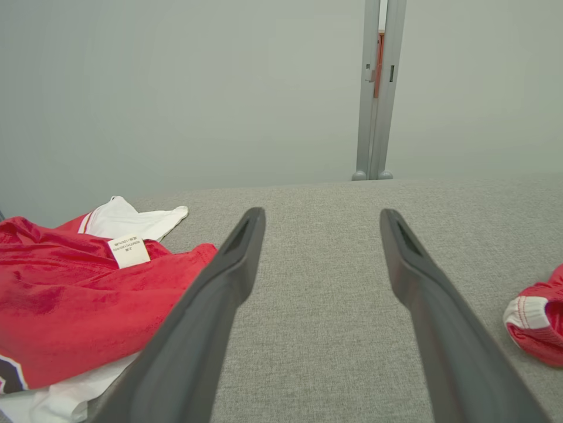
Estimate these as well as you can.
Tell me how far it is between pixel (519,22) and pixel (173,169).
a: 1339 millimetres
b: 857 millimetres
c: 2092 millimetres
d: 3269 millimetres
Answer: b
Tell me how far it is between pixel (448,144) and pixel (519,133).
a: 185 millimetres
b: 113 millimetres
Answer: a
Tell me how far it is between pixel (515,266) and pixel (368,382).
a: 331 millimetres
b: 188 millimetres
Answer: b
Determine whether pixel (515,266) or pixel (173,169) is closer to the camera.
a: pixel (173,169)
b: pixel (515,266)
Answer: b
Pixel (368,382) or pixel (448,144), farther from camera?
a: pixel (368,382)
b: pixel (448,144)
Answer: b
